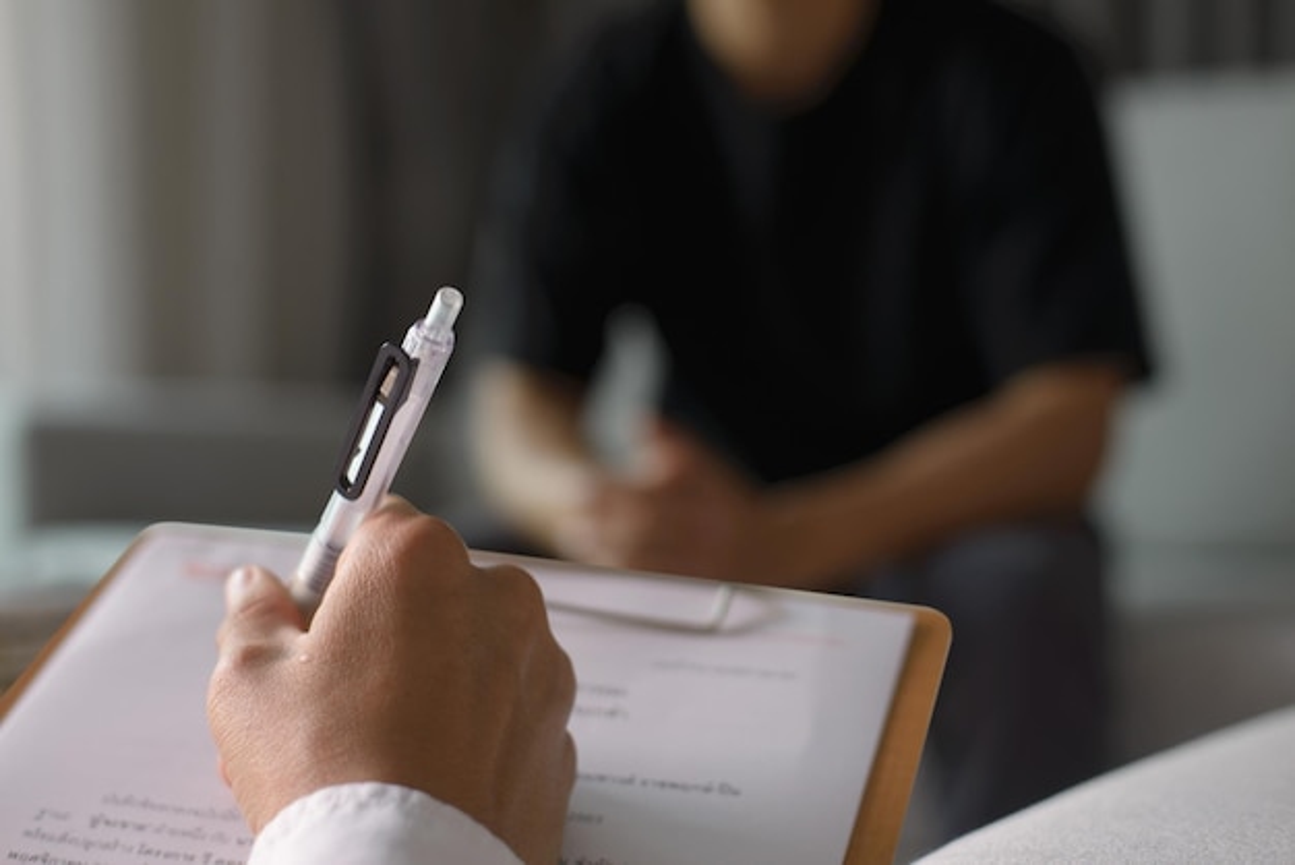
So how long's the pen clip located at (373, 416), in meters? Roughly is fine. Tell me briefly. Answer: Along its longest axis, the pen clip located at (373, 416) measures 0.04 m.
What's the range from the camera to the pen clip located at (373, 416), in meters? Roughly is fine. Tell me briefly. Answer: The distance from the camera to the pen clip located at (373, 416) is 0.69 m.
Please work out how wide the pen clip located at (373, 416) is. Answer in meters. Roughly is fine. Tell me briefly. Answer: Measured across, the pen clip located at (373, 416) comes to 0.01 m.
